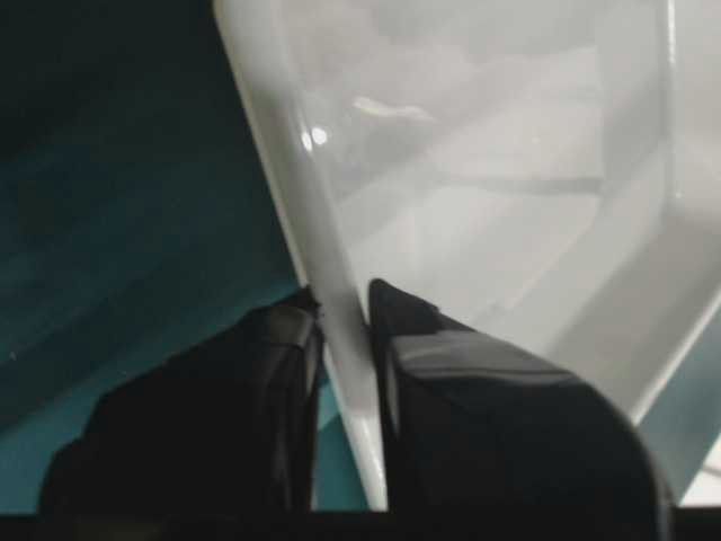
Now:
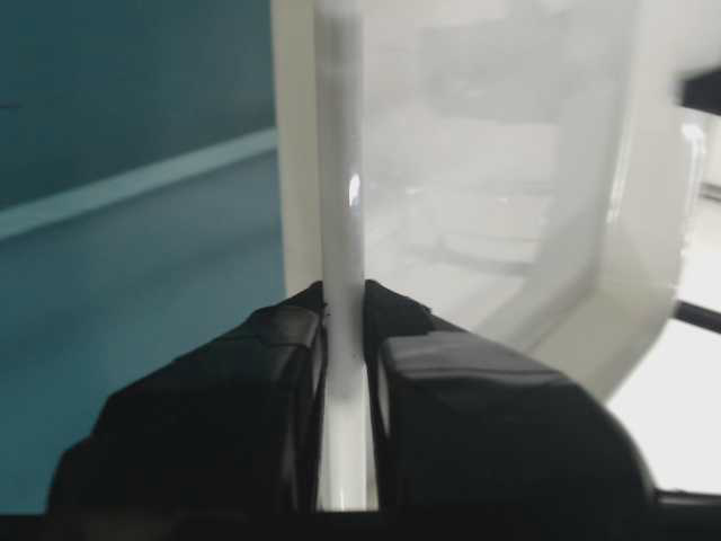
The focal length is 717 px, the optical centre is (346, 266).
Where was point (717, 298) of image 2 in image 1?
out of view
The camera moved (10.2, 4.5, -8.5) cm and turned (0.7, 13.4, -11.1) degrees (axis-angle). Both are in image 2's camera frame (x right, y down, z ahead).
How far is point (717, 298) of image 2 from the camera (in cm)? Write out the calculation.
Same point in image 1: out of view, so can't triangulate
Depth ≈ 117.8 cm
